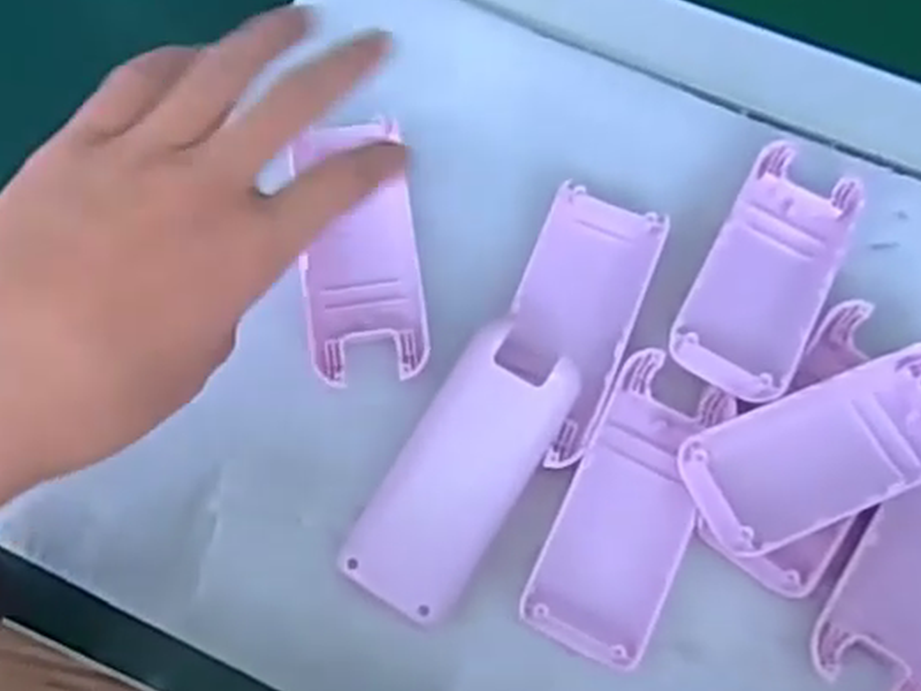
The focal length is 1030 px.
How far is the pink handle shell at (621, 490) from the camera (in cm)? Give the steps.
Edge pixels: (662, 351), (541, 632)
Real size ≈ 10.7 cm
Size in pixels = sqrt((662 - 541)^2 + (632 - 351)^2) = 306 px
Distance from the camera = focal length * real size / size in pixels = 1030 * 10.7 / 306 = 36.0 cm
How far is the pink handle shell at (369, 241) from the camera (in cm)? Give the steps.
Edge pixels: (369, 122), (399, 378)
Real size ≈ 9.4 cm
Size in pixels = sqrt((399 - 369)^2 + (378 - 122)^2) = 258 px
Distance from the camera = focal length * real size / size in pixels = 1030 * 9.4 / 258 = 37.5 cm
